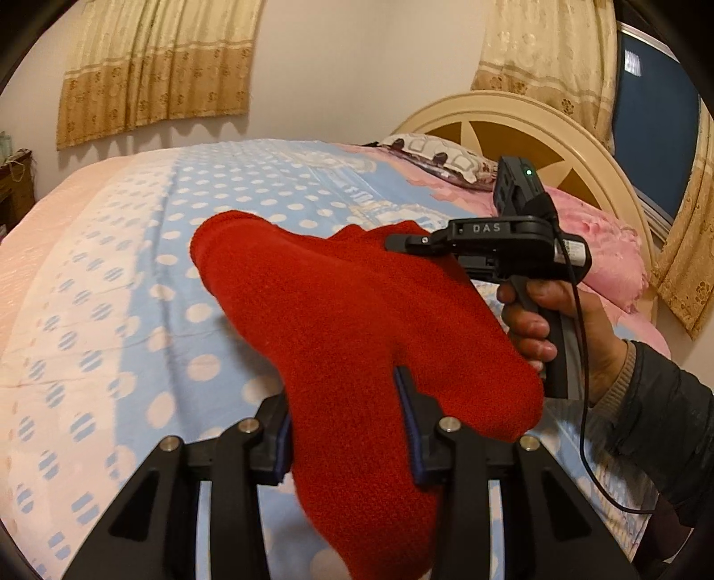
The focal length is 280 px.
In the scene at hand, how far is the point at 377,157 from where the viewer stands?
95.0 centimetres

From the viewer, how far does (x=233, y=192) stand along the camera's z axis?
17.47 inches

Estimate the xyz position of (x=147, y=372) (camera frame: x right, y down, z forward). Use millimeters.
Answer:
(-159, 54, 164)

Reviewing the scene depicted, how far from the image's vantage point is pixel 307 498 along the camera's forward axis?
2.96 inches

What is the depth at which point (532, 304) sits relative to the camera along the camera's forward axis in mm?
168

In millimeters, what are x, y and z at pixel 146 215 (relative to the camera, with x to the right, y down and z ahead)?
(-334, -144, 336)

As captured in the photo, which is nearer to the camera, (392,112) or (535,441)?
(535,441)

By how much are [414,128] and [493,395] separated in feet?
5.239

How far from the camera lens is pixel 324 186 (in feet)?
1.761

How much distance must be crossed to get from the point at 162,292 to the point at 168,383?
11.2 cm

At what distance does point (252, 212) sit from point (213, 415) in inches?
12.93

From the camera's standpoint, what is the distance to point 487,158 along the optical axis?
99.6 centimetres

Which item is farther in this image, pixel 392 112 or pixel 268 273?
pixel 392 112

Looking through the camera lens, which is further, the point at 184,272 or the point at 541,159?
the point at 541,159

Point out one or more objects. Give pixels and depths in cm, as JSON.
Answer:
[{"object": "bed", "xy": [134, 250], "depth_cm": 27.0}, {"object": "cream headboard", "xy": [536, 134], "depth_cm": 74.8}, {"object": "red knitted garment", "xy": [357, 321], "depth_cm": 10.7}]

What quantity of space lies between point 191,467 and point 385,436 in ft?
0.208

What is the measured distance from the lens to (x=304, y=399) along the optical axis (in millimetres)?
88

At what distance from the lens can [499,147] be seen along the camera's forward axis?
924mm
